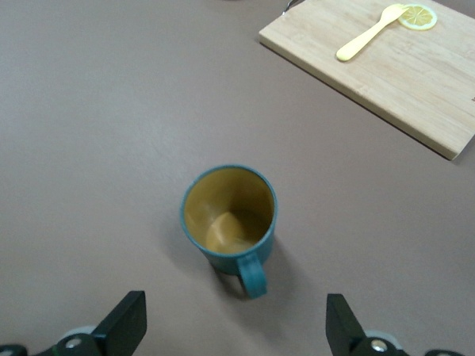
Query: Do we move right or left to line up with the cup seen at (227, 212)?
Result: left
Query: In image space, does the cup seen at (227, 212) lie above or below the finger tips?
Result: above
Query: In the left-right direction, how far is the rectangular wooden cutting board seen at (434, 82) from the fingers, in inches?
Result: right: 9.9 in
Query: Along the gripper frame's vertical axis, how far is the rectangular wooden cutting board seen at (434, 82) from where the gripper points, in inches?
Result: up: 7.5 in
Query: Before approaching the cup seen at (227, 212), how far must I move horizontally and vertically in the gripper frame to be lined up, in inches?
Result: left: 0.9 in, up: 1.0 in
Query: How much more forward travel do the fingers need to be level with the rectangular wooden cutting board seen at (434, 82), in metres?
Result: 0.267 m
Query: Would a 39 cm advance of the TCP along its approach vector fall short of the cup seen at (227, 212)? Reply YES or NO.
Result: NO
